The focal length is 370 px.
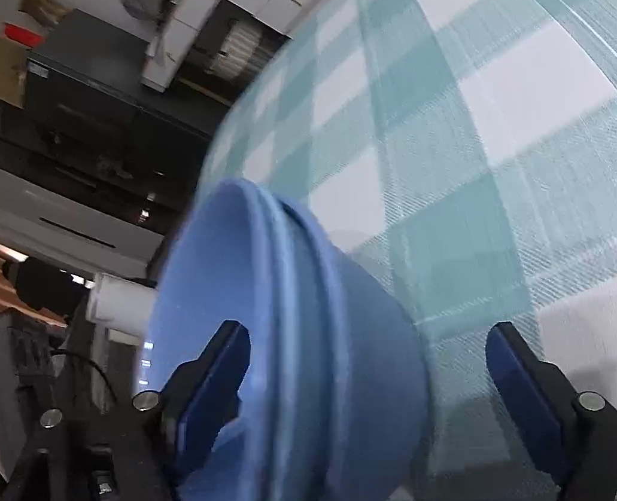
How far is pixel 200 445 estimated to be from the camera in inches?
3.04

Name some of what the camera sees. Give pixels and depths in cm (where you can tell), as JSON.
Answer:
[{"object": "nested blue bowls", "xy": [302, 375]}, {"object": "tablecloth", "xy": [589, 118], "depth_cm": 12.2}]

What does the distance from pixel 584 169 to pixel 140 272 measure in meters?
3.611

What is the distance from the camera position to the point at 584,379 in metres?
0.101

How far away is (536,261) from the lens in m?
0.133

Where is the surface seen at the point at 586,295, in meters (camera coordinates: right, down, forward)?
(0.104, 0.019, 0.110)

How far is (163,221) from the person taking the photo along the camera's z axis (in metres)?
2.814

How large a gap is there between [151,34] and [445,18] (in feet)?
7.260

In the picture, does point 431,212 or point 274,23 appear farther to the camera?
point 274,23

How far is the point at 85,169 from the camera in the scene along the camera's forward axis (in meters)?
2.224

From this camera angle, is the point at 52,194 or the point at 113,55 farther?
the point at 52,194

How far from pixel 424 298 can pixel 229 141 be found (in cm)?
49.8

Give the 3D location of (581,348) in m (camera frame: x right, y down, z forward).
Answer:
(0.100, 0.039, 0.106)

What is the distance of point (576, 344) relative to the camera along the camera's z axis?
0.354 feet

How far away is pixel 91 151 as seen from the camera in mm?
2054

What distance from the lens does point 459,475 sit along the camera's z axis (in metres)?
0.130

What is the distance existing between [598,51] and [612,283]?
0.120 metres

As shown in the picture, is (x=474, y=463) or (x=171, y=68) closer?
(x=474, y=463)
